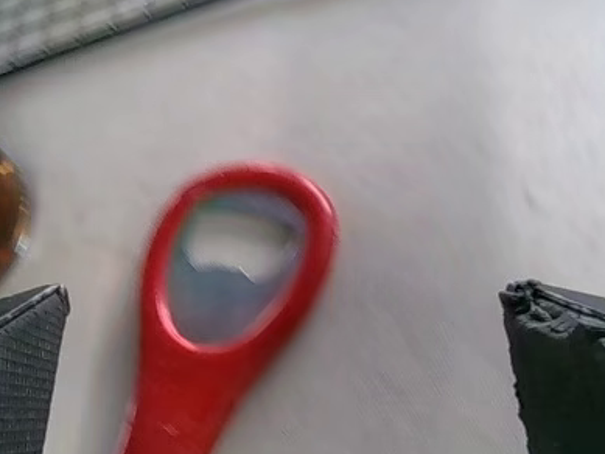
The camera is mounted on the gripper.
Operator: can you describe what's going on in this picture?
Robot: a red bottle opener with a metal insert lies on a pale surface, between two dark gripper fingers at the lower corners. part of a shiny amber-brown object shows at the left edge, and something with a grid pattern is in the top left corner. the image is a bit blurry.
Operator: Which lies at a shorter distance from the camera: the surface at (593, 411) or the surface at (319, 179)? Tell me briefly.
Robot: Should be the surface at (593, 411).
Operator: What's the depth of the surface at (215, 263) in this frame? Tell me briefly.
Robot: It's roughly 0.144m from the lens.
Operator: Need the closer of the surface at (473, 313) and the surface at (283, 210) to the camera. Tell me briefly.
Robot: That would be the surface at (473, 313).
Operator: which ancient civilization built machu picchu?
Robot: the inca
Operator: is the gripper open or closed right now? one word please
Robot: open
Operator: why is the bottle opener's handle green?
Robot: the handle is actually red, not green.
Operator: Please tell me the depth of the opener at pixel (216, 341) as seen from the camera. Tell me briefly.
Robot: It's about 0.135m away.
